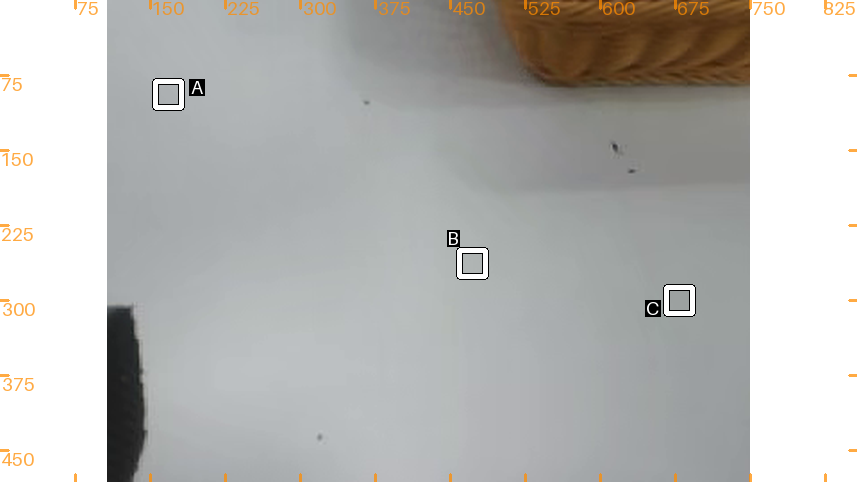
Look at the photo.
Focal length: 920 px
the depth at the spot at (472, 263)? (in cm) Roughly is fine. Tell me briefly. Looks like 34 centimeters.
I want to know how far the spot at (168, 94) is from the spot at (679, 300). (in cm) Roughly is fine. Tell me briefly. roughly 22 centimeters
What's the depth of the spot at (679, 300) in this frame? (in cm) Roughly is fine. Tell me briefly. Somewhere near 34 centimeters.
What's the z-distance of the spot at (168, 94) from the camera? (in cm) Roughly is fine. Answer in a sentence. The spot at (168, 94) sits about 38 centimeters away.
